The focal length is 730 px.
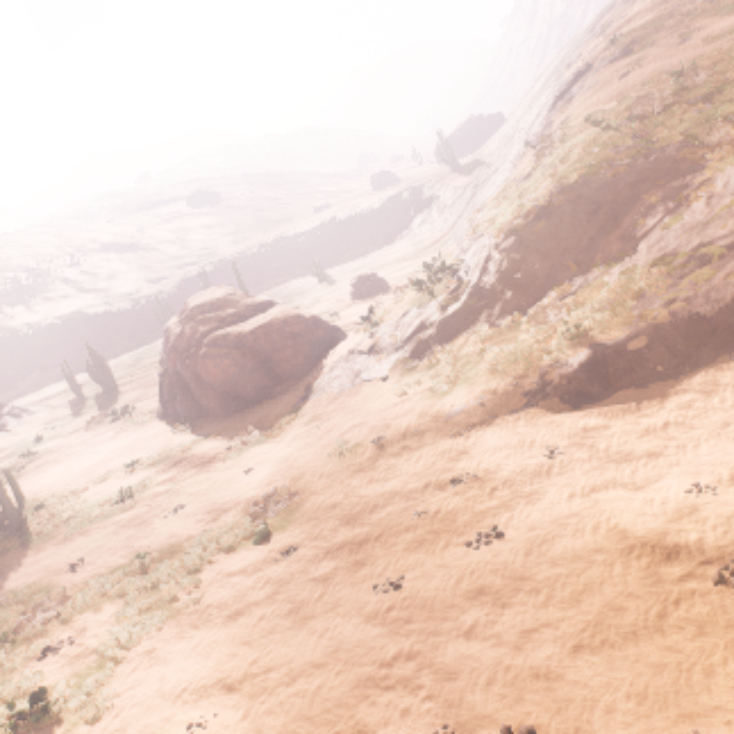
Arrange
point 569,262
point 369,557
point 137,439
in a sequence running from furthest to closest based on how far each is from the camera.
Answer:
point 137,439
point 569,262
point 369,557

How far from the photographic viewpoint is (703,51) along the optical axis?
28206mm

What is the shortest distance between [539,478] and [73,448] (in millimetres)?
28685

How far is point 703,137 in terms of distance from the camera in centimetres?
2244

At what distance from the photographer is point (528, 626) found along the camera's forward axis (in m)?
12.1

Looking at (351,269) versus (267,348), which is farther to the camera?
(351,269)

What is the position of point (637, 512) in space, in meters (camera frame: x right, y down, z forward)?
(5.16, 2.73, 13.82)

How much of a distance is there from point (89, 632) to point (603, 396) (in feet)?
45.8

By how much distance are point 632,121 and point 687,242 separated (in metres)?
7.25

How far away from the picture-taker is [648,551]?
1266 cm

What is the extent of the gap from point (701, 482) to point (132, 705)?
11.7 meters

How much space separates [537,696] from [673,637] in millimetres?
2170

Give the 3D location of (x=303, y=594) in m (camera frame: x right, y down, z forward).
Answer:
(-1.33, 4.79, 15.80)

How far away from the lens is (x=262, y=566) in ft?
58.2

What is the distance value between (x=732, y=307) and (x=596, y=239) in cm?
541

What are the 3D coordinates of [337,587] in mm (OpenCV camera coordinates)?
(-594, 4572, 15517)

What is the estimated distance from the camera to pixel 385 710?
11.6 m

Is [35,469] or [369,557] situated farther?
[35,469]

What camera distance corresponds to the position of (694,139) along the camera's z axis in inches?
908

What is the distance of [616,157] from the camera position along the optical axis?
2414cm

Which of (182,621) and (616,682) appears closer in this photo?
(616,682)

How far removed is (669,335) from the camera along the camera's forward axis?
1866cm

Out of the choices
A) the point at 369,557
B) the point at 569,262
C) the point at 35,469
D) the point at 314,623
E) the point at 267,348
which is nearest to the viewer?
the point at 314,623
